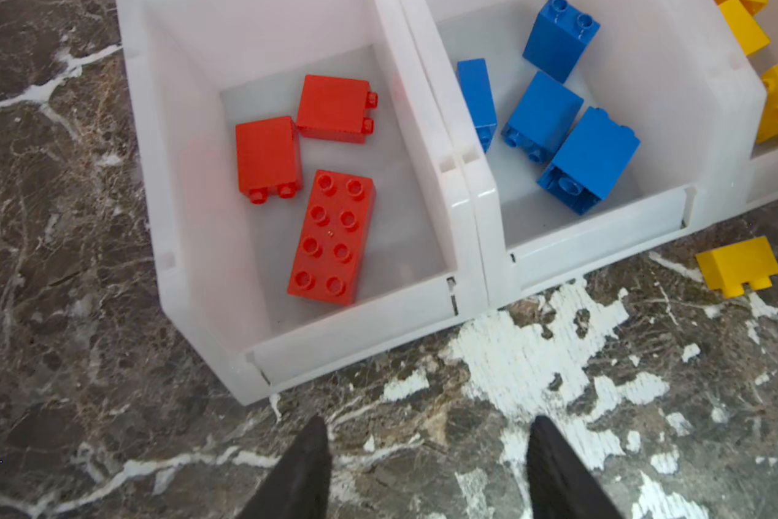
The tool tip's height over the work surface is 129 millimetres.
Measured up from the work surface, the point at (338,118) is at 18 millimetres.
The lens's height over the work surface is 234 millimetres.
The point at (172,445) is 0 millimetres above the work surface.
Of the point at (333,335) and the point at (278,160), the point at (278,160) is lower.
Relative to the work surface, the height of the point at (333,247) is 26 millimetres.
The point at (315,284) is 20 millimetres above the work surface.
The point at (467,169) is 80 millimetres above the work surface.
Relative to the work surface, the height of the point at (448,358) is 0 millimetres.
